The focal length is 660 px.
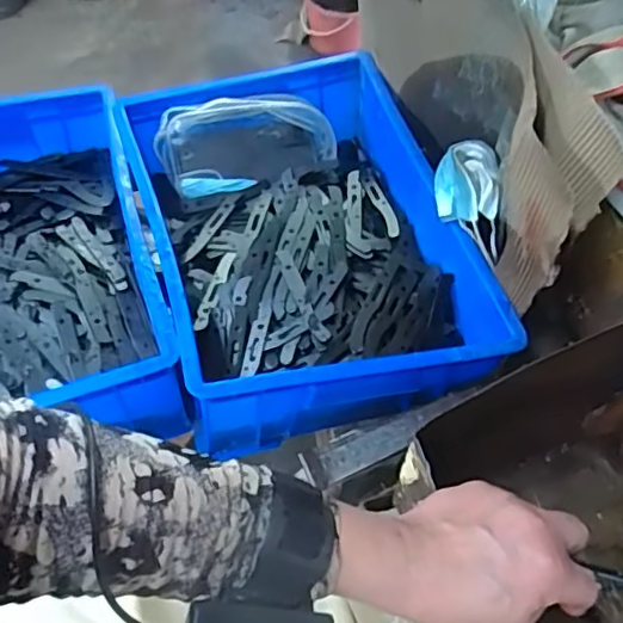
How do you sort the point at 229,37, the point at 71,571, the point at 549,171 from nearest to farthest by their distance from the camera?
the point at 71,571 < the point at 549,171 < the point at 229,37

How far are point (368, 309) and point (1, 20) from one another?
1.960 meters

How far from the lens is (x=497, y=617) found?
1.146ft

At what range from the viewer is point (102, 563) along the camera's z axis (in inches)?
11.74

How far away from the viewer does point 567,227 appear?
1.628 feet

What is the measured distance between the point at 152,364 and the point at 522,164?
1.106 ft

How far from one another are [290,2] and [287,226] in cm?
173.9

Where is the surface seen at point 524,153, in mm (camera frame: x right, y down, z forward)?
(161, -119, 501)

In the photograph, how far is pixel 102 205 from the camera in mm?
762

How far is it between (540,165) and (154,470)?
35.5 cm

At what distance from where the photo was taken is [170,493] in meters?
0.310

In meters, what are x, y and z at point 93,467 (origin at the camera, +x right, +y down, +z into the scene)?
(-0.097, 0.069, 0.295)

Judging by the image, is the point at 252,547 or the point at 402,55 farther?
the point at 402,55

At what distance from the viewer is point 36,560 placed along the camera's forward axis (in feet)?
0.948

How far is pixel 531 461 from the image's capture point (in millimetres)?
644

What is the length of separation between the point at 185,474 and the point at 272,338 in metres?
0.350

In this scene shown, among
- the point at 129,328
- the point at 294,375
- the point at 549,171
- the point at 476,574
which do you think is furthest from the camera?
the point at 129,328

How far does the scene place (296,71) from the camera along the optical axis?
78.4 cm

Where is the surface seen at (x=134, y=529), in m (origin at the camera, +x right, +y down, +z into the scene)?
(-0.079, 0.098, 0.298)

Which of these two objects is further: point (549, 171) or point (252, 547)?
point (549, 171)

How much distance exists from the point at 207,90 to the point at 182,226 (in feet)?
0.531

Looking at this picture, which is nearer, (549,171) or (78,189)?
(549,171)

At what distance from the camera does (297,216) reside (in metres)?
0.750
